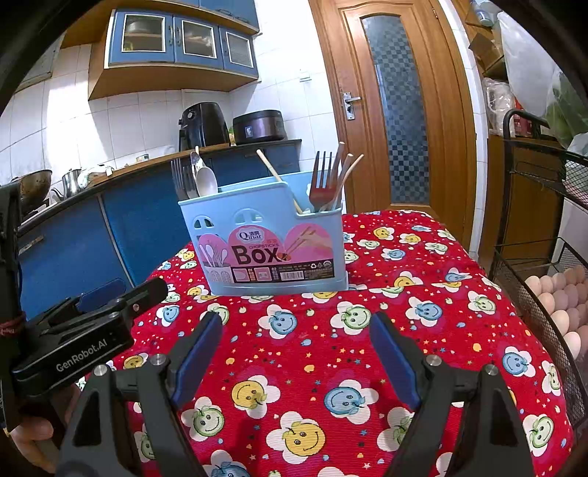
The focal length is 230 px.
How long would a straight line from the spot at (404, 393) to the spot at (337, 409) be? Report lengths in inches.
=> Approximately 4 in.
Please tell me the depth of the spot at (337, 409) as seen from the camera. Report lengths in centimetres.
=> That's 13 cm.
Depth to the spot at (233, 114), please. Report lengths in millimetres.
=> It's 1478 mm away.
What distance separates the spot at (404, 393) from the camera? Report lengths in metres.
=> Roughly 0.06 m from the viewpoint.
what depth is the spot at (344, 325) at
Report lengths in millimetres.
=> Roughly 206 mm.
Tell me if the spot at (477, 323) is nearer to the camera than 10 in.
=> Yep
